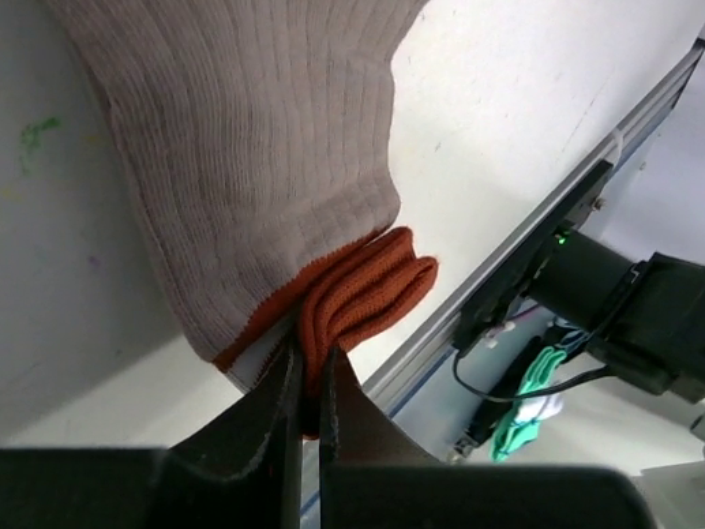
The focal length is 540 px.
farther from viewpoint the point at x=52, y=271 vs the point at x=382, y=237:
The point at x=382, y=237.
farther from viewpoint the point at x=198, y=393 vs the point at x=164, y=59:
The point at x=198, y=393.
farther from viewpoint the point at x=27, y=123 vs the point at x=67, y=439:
The point at x=67, y=439.
